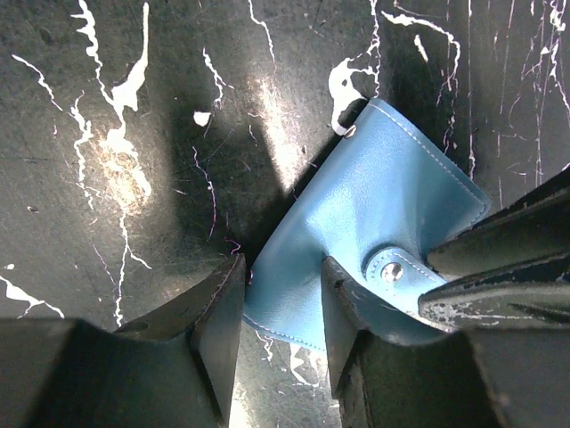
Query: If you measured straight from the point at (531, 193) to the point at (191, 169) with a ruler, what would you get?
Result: 12.6 cm
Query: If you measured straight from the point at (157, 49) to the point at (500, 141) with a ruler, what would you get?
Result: 15.3 cm
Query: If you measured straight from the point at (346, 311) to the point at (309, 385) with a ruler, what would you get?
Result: 12.4 cm
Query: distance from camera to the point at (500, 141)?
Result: 16.2 cm
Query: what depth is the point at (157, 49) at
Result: 11.7 cm
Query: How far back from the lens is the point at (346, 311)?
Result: 8.5 cm
